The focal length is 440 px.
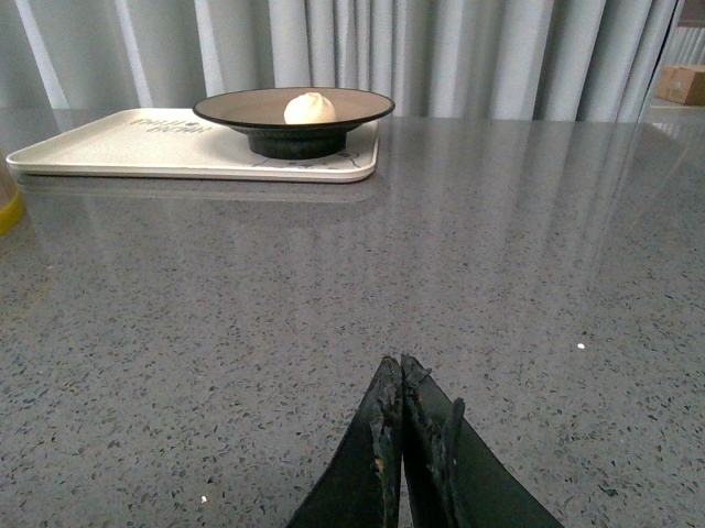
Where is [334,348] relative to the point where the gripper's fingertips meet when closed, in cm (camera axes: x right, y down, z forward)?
(-1.7, 1.6, 11.4)

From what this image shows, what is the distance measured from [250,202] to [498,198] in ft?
0.713

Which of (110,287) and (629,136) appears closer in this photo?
(110,287)

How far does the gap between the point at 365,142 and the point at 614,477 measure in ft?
1.457

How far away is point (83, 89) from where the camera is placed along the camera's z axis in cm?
72.1

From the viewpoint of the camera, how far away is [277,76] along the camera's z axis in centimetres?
67.5

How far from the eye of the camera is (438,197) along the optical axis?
39.0 cm

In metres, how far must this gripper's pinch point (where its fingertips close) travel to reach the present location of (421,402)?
0.020

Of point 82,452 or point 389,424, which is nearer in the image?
point 389,424

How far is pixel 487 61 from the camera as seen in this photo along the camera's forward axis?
667 mm

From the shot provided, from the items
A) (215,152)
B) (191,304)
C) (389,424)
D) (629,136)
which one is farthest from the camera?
(629,136)

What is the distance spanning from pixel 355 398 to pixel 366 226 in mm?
174

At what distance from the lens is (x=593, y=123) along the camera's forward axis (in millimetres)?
664

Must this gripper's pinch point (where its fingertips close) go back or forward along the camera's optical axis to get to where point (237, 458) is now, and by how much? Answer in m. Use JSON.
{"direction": "forward", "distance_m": 0.061}

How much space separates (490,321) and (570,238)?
135 millimetres

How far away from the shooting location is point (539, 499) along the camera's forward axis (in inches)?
5.88

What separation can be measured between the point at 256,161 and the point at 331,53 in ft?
0.919

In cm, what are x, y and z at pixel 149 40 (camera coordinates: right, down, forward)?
(-30.9, -34.9, 66.1)

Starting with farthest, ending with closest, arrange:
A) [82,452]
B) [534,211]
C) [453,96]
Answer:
[453,96]
[534,211]
[82,452]

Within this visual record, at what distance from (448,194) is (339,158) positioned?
0.441ft

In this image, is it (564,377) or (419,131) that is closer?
(564,377)

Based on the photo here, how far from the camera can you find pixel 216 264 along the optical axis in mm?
283

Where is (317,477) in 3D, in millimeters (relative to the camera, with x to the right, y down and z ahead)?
(-12, 74, 155)

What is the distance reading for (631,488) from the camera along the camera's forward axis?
0.502 feet

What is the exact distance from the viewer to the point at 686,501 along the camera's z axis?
0.150 m

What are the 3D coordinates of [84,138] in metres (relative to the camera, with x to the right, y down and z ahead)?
(-0.330, -0.162, 0.535)

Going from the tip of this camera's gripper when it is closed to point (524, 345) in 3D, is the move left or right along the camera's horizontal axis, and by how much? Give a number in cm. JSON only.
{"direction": "right", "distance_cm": 7.8}
